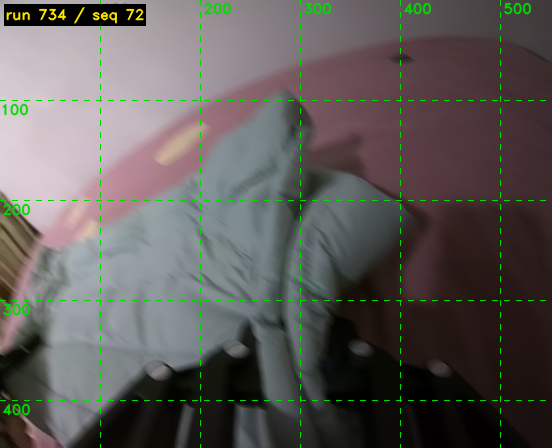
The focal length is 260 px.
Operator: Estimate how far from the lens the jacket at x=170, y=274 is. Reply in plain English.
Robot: Measured from the camera, the jacket at x=170, y=274 is 0.189 m away.
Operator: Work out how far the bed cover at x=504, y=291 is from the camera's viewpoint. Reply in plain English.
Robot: The camera's distance to the bed cover at x=504, y=291 comes out to 0.092 m.
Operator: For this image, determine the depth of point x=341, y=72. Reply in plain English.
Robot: From where the picture was taken, point x=341, y=72 is about 0.325 m away.
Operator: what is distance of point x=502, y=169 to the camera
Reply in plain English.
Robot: Seen from the camera, point x=502, y=169 lies at a depth of 0.133 m.
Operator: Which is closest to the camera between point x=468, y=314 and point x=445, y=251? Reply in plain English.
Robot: Comparing how far point x=468, y=314 and point x=445, y=251 are from the camera, the nearer is point x=468, y=314.
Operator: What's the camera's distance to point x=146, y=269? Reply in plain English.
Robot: Along the camera's viewing axis, point x=146, y=269 is 0.207 m out.
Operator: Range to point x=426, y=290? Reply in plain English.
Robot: The photo places point x=426, y=290 at a depth of 0.116 m.
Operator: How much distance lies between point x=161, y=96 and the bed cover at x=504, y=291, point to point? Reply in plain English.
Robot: Going straight from point x=161, y=96 to the bed cover at x=504, y=291 covers 0.638 m.
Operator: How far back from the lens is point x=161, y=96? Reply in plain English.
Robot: The photo places point x=161, y=96 at a depth of 0.486 m.
